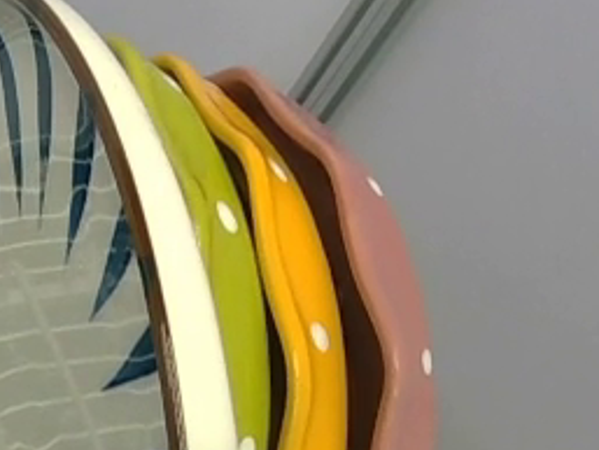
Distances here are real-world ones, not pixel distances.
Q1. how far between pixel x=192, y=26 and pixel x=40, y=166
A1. approximately 40.6 cm

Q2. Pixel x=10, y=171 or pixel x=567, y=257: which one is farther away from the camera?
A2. pixel x=567, y=257

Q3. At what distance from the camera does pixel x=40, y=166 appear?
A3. approximately 20.8 cm

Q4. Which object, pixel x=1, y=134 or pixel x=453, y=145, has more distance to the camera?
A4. pixel x=453, y=145

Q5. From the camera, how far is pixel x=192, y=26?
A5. approximately 59.8 cm

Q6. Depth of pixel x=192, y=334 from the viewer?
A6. approximately 12.1 cm

